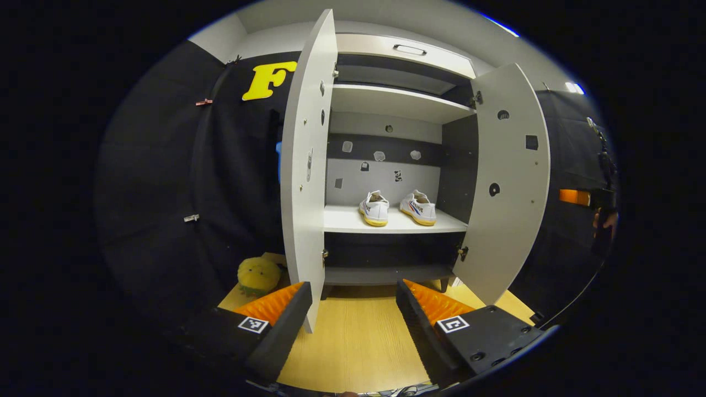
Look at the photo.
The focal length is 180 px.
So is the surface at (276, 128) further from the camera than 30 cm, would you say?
Yes.
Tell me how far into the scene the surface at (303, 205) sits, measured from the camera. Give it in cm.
About 24.7 cm from the camera.
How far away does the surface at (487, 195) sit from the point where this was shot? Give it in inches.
15.5 in from the camera.
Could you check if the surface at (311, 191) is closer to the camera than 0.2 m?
No.
